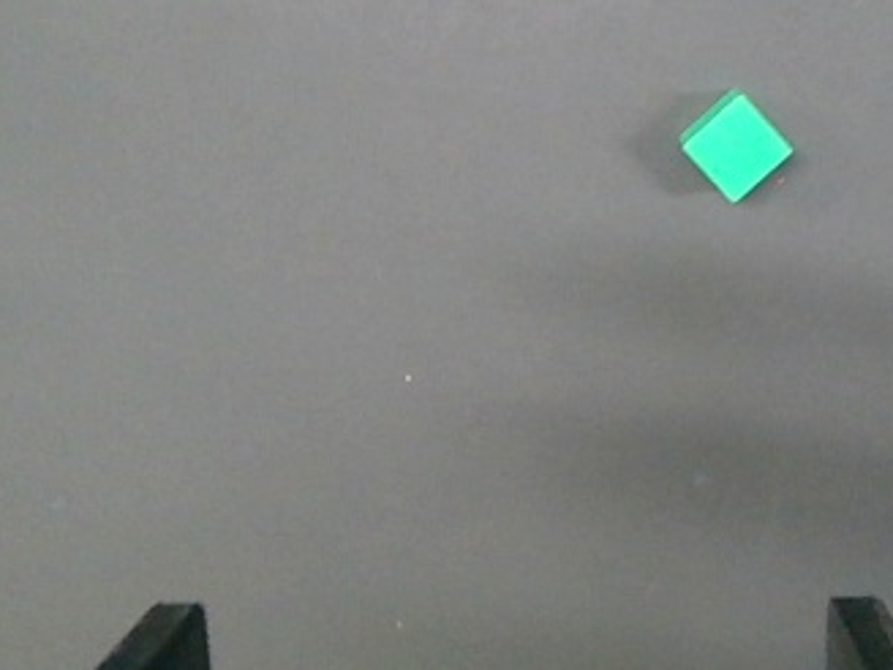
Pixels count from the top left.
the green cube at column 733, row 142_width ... 0.038 m
